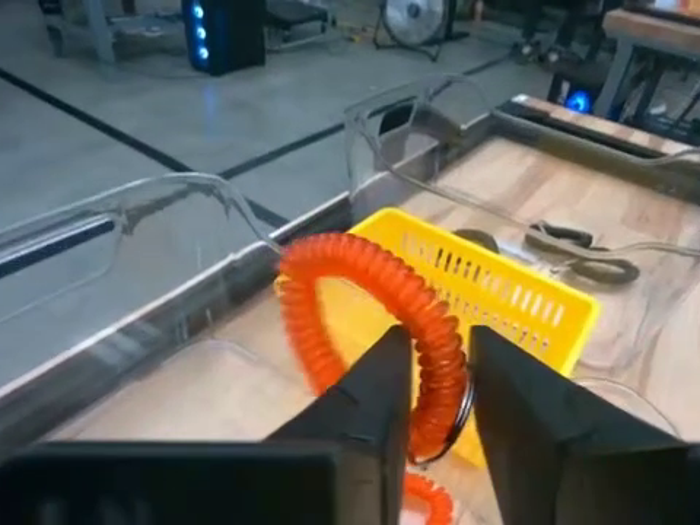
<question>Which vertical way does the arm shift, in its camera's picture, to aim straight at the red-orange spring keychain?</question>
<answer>Up.</answer>
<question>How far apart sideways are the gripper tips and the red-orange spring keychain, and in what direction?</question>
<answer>0.3 inches to the left.</answer>
